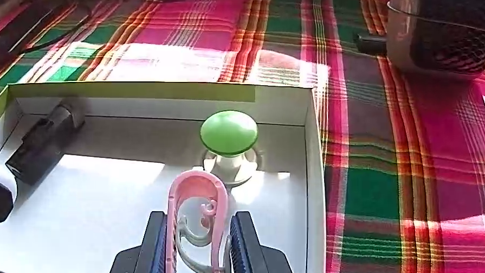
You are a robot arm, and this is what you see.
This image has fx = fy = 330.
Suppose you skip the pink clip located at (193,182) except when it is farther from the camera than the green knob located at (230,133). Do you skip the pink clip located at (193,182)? Yes
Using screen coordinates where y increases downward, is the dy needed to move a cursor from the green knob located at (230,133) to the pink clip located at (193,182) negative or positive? Positive
